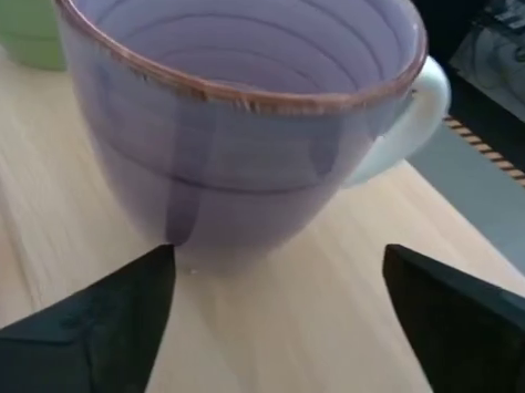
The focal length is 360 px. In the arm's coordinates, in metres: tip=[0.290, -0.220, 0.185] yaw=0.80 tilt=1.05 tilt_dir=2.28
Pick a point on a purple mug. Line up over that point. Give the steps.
Purple mug: at (254, 132)
Where the gripper would land: (284, 257)
Offset right in the picture ≈ -0.019 m
Offset up in the picture ≈ -0.003 m
Picture right, in the arm's axes = (cos(yaw), sin(yaw)) = (cos(0.80), sin(0.80)) = (0.697, 0.717)
Picture up, in the arm's axes = (-sin(yaw), cos(yaw)) = (-0.717, 0.697)
Move = offset right · picture right + offset up · picture up = -0.019 · (0.697, 0.717) + (-0.003) · (-0.717, 0.697) = (-0.011, -0.016) m
Target = tip + move = (0.290, -0.220) + (-0.011, -0.016) = (0.279, -0.236) m
Length of the move = √((-0.011)² + (-0.016)²) = 0.019 m
Lined up before the move (within 0.02 m)? 0.019 < 0.02, so yes
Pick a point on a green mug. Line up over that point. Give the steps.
Green mug: at (17, 16)
Where the gripper would land: (284, 257)
Offset right in the picture ≈ -0.127 m
Offset up in the picture ≈ 0.123 m
Picture right, in the arm's axes = (cos(yaw), sin(yaw)) = (cos(0.80), sin(0.80)) = (0.697, 0.717)
Picture up, in the arm's axes = (-sin(yaw), cos(yaw)) = (-0.717, 0.697)
Move = offset right · picture right + offset up · picture up = -0.127 · (0.697, 0.717) + 0.123 · (-0.717, 0.697) = (-0.177, -0.005) m
Target = tip + move = (0.290, -0.220) + (-0.177, -0.005) = (0.113, -0.225) m
Length of the move = √((-0.177)² + (-0.005)²) = 0.177 m
Lined up before the move (within 0.02 m)? 0.177 ≥ 0.02, so no
